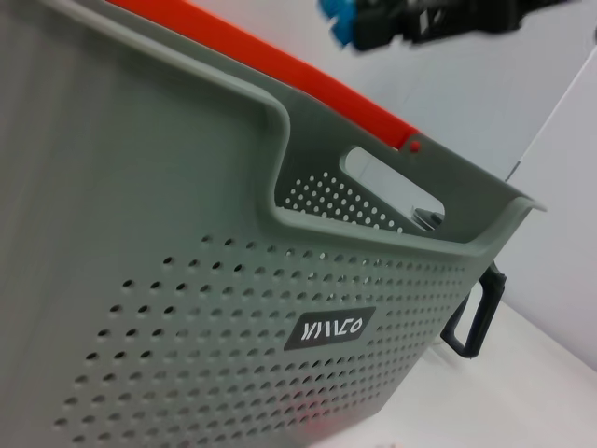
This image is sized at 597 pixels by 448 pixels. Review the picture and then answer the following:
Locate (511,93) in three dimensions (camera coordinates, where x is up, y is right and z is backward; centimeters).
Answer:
(18.7, 30.5, -79.8)

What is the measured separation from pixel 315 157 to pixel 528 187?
0.575 meters

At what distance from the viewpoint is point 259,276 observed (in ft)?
0.711

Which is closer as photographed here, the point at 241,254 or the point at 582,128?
the point at 241,254

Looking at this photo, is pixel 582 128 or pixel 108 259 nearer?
pixel 108 259

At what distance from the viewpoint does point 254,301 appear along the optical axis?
0.733ft

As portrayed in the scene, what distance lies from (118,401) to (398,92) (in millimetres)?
508

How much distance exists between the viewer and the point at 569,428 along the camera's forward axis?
598mm

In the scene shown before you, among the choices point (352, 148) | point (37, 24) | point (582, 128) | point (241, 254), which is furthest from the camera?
point (582, 128)

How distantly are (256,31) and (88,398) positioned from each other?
353 millimetres

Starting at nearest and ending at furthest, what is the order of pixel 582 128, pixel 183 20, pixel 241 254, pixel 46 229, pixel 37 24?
pixel 37 24 → pixel 46 229 → pixel 241 254 → pixel 183 20 → pixel 582 128

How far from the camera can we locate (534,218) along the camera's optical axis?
3.095 feet

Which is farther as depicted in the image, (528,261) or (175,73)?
(528,261)

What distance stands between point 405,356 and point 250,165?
23.1cm

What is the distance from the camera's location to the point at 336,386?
31.6 cm

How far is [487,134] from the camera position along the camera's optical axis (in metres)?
0.823

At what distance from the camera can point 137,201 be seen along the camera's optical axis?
0.542ft

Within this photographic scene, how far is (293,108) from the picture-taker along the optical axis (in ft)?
1.676

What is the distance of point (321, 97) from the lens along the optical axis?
50.5 cm

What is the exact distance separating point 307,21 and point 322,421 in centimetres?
33.7

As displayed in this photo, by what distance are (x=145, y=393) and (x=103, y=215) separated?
0.086 metres

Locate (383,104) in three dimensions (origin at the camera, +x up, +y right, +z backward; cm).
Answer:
(13.6, 10.1, -62.7)

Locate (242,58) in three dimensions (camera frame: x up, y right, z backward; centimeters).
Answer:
(13.7, -4.1, -46.0)
